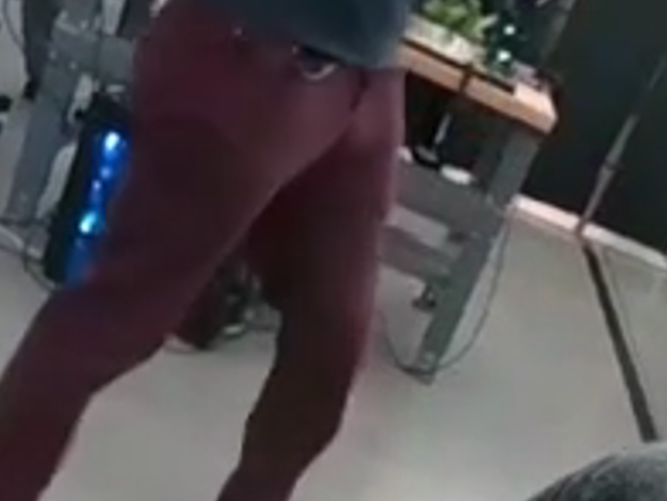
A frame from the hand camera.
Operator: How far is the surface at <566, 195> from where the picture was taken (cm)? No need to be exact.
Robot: around 483cm
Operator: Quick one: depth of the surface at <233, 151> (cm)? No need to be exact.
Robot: around 146cm
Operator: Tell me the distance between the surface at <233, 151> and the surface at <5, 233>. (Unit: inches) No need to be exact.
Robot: around 68in
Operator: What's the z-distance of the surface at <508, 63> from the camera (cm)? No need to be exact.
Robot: around 308cm
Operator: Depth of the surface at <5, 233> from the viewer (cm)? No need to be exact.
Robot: around 304cm
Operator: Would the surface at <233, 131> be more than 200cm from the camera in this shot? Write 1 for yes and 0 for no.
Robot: 0
